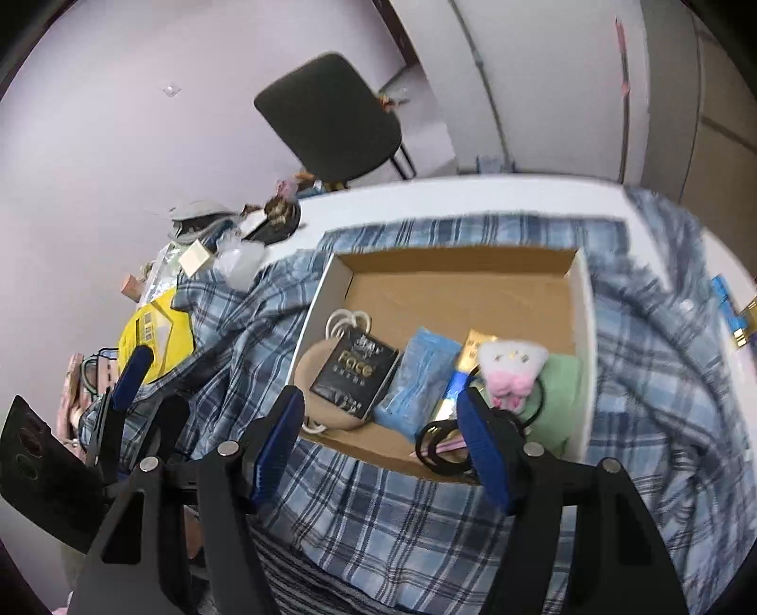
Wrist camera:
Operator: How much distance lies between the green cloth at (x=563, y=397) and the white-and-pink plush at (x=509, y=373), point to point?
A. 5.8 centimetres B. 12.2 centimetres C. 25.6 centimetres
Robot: A.
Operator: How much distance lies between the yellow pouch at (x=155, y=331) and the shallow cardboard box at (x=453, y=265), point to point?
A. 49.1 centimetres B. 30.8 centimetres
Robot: A.
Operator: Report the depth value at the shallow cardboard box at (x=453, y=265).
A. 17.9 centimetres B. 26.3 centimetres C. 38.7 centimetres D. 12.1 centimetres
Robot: B.
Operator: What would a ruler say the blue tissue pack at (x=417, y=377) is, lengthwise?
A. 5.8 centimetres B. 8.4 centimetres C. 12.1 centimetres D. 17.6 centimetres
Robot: B.
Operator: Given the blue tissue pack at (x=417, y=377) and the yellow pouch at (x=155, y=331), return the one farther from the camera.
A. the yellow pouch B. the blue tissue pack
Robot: A.
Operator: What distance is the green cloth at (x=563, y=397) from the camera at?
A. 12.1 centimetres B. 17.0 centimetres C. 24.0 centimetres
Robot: B.
